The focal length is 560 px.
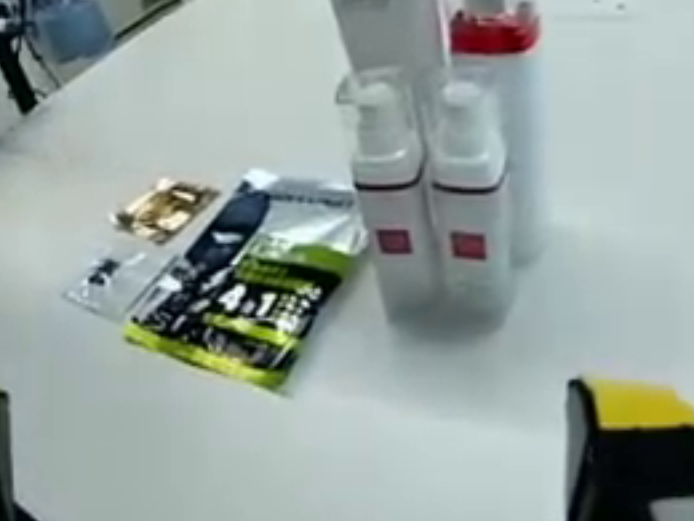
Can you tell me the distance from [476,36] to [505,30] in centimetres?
1.3

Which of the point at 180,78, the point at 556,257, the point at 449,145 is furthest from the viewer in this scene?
the point at 180,78

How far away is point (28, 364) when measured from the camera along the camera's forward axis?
30.6cm

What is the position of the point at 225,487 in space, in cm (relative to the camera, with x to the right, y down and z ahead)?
(-5.0, 10.2, 23.1)

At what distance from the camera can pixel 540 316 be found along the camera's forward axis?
0.864ft

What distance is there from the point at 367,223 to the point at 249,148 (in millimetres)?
231

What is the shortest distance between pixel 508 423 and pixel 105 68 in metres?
0.716

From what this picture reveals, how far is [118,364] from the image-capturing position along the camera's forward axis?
0.297 metres

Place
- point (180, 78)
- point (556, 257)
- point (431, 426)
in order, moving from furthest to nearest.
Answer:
point (180, 78), point (556, 257), point (431, 426)

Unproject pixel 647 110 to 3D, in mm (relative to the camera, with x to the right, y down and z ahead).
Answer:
(223, -97, 360)

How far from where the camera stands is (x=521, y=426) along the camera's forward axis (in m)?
0.224

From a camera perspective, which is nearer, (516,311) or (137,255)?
(516,311)

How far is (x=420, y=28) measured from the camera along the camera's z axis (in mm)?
231

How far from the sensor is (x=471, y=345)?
26.1 cm

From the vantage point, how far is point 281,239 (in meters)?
0.343

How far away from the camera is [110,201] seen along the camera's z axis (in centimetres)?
42.9

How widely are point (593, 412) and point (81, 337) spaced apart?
0.992 ft

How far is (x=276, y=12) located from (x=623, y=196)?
576mm

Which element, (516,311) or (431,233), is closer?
(431,233)

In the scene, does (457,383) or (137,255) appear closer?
(457,383)

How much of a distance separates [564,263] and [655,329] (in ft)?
0.213

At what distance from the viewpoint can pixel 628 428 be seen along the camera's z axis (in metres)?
0.094

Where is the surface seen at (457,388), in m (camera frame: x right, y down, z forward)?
(0.050, 0.059, 0.246)
